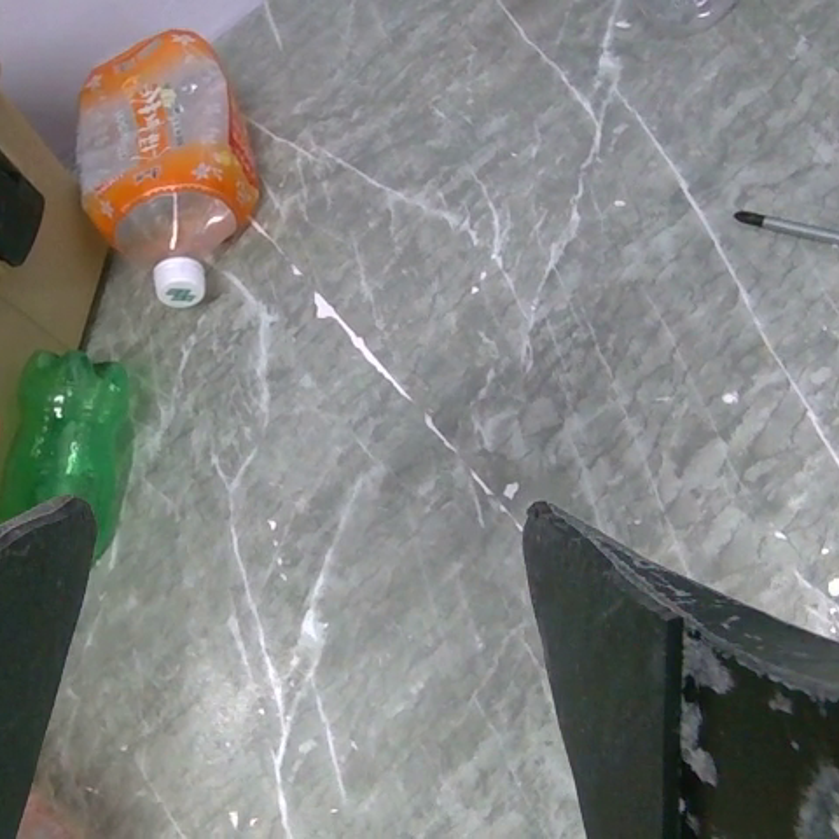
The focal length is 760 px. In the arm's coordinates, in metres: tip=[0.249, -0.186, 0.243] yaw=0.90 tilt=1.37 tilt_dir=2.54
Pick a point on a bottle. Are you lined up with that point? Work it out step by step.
Bottle: pixel (166, 166)
Where the gripper would land if lowered straight down: (478, 684)
Error right in the image ≈ -0.156 m
Error up in the image ≈ 0.295 m
Image right, in the arm's axes = (cos(yaw), sin(yaw)) = (cos(0.90), sin(0.90)) = (0.622, 0.783)
Image up, in the arm's axes = (-sin(yaw), cos(yaw)) = (-0.783, 0.622)
Move = error right × image right + error up × image up = -0.156 × (0.622, 0.783) + 0.295 × (-0.783, 0.622) = (-0.328, 0.061) m
Goal = tip + move = (0.249, -0.186) + (-0.328, 0.061) = (-0.079, -0.125) m
Distance to move = √((-0.328)² + 0.061²) = 0.334 m
Lined up (within 0.02 m)? 0.334 ≥ 0.02, so no
